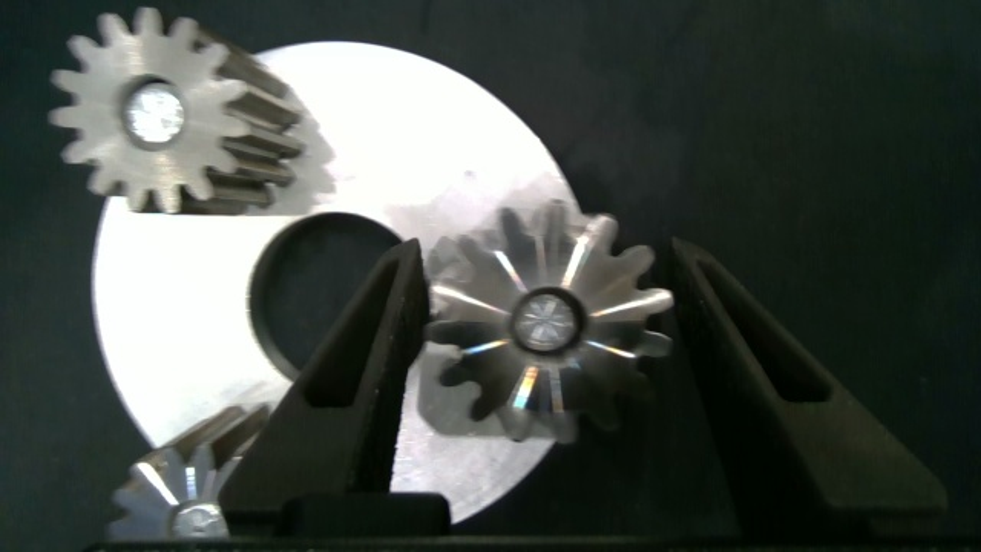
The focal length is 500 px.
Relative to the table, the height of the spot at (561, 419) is 38 mm.
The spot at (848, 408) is 61 mm above the table.
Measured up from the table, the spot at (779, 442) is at 64 mm.
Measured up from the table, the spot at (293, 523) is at 79 mm.
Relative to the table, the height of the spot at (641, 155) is 0 mm.
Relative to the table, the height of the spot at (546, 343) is 38 mm.
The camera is 137 mm above the table.
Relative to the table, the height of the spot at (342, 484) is 75 mm.
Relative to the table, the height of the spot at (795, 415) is 62 mm.
